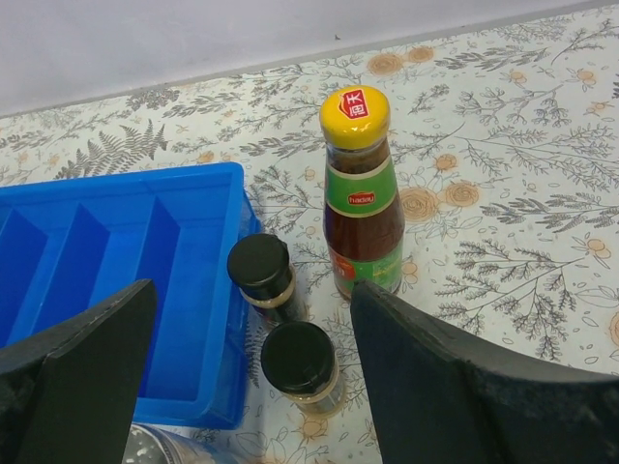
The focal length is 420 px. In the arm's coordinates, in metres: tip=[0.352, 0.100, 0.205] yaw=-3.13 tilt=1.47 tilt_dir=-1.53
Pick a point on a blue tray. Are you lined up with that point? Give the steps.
Blue tray: pixel (76, 236)
Spot straight below the gripper: (300, 365)
Gap right in the picture ≈ -0.220 m
Gap up in the picture ≈ 0.158 m
Picture right, in the arm's axes = (cos(yaw), sin(yaw)) = (cos(-3.13), sin(-3.13)) = (-1.000, -0.012)
Picture up, in the arm's axes = (-sin(yaw), cos(yaw)) = (0.012, -1.000)
Move = gap right × picture right + gap up × picture up = -0.220 × (-1.000, -0.012) + 0.158 × (0.012, -1.000) = (0.222, -0.155) m
Goal = tip + move = (0.352, 0.100) + (0.222, -0.155) = (0.574, -0.055) m
Distance to move = √(0.222² + (-0.155)²) = 0.271 m
Lined up (within 0.02 m)? 0.271 ≥ 0.02, so no
